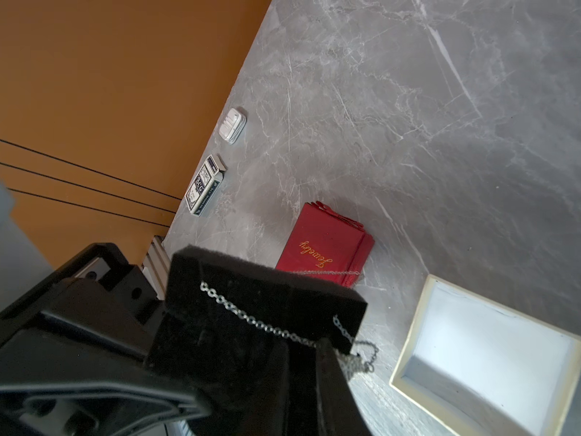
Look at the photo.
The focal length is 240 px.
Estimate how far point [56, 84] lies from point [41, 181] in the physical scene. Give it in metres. ~0.164 metres.
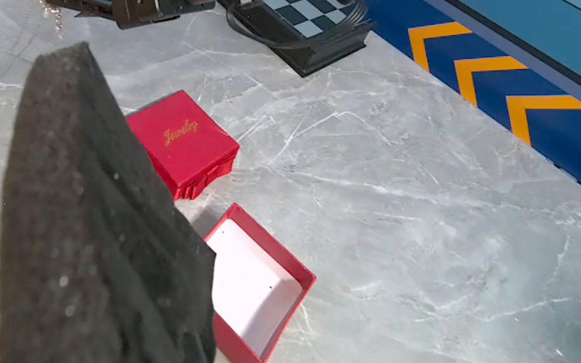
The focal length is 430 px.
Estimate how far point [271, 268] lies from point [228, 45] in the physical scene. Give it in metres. ~0.283 metres.
